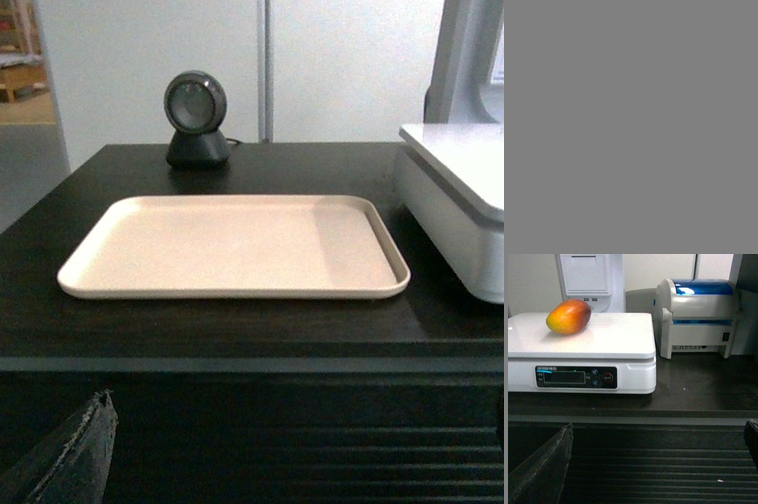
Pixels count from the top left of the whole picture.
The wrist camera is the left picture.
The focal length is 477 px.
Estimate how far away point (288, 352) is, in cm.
34.6
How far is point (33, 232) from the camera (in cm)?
52.1
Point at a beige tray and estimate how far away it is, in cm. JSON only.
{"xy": [232, 246], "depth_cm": 47.7}
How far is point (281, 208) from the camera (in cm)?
56.0
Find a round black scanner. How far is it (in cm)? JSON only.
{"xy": [197, 118], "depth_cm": 68.9}
